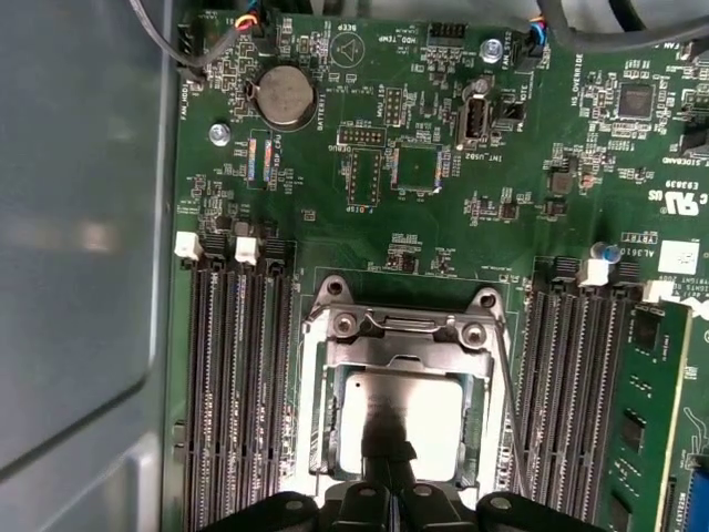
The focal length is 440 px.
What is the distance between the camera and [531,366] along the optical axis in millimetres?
159

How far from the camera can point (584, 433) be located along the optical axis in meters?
0.16

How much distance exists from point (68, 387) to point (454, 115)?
0.483 ft

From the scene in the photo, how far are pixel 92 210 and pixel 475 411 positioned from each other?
14.2 cm

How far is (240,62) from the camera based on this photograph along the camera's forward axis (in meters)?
0.16

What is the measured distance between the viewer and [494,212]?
0.516 feet

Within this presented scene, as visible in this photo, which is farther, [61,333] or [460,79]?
[460,79]

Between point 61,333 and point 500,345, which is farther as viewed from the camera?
point 500,345

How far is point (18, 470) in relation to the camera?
0.10m

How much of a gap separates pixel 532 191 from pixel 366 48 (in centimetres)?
7.8

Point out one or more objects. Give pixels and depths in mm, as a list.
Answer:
- round coin battery [286, 94]: 151 mm
- cpu cover [401, 353]: 157 mm

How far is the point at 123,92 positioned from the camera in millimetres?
131

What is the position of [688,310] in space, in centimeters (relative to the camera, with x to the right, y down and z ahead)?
(9.6, 1.1, 12.5)

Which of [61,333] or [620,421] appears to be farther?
[620,421]

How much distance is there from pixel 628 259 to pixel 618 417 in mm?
56

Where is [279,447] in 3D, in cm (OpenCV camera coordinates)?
(-2.9, 6.7, 16.8)

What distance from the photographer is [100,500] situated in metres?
0.14

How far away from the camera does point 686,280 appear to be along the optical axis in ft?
0.51
